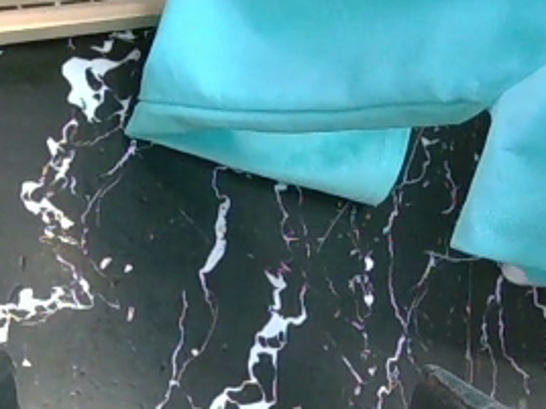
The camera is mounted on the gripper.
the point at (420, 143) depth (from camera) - 52 centimeters
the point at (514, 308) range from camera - 49 centimeters
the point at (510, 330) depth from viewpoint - 48 centimeters
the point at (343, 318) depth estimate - 44 centimeters
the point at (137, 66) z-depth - 45 centimeters
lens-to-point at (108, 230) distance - 40 centimeters
